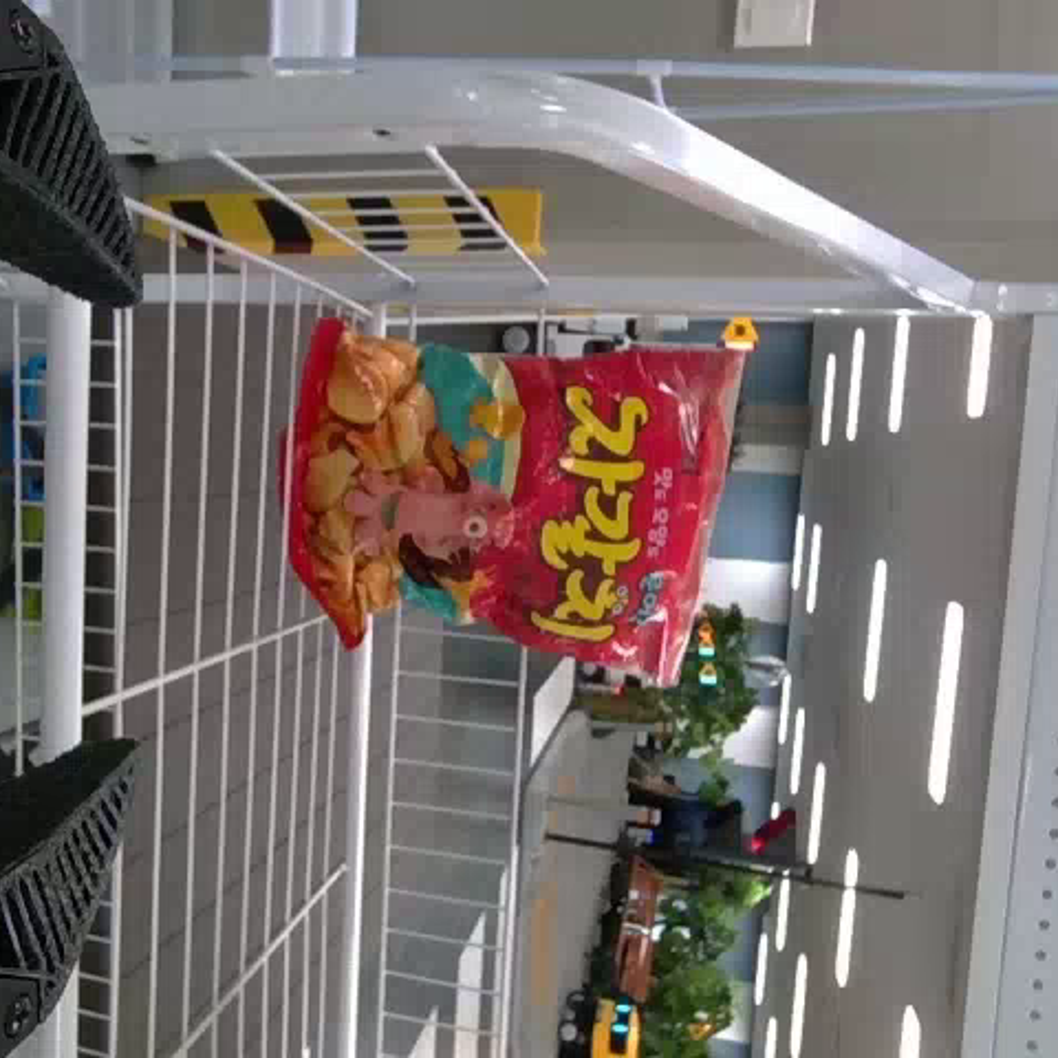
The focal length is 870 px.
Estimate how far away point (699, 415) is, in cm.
42.7
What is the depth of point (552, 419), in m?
0.402
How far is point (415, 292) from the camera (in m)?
0.476
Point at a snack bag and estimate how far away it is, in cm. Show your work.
Position in the image: (519, 494)
Edges: (291, 472), (710, 516)
Span in pixels = √((710 - 291)² + (516 - 472)²) = 421 px
True span ≈ 20.7 cm
Depth = focal length · true span / span in pixels = 870 · 20.7 / 421 = 42.8 cm
